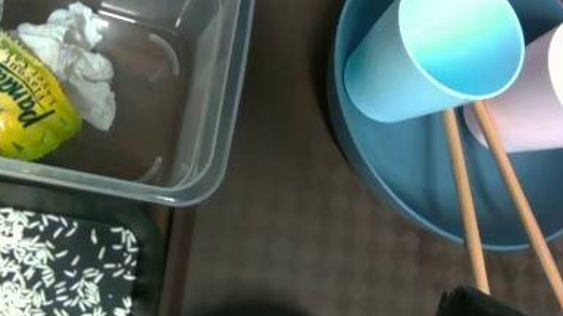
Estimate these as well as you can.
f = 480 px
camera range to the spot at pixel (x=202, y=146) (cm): 21.0
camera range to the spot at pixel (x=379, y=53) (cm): 27.4
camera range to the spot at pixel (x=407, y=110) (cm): 29.4
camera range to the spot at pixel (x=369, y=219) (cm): 32.2
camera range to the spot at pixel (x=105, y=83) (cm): 24.9
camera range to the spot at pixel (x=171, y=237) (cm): 26.3
